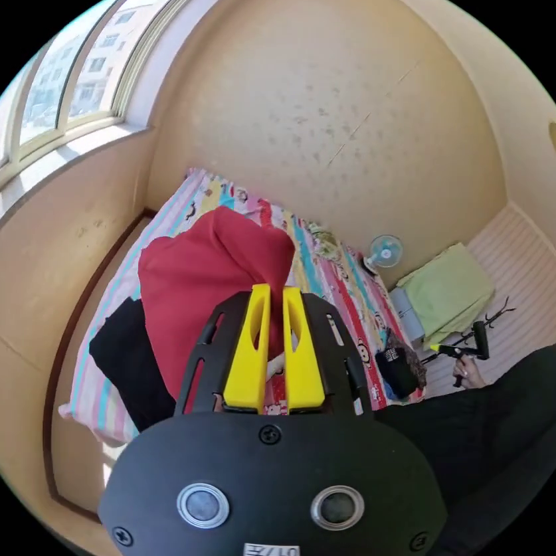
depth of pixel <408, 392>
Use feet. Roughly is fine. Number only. 3
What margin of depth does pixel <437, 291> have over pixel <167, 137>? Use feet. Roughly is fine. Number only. 3
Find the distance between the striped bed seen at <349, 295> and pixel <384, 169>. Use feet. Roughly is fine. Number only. 4
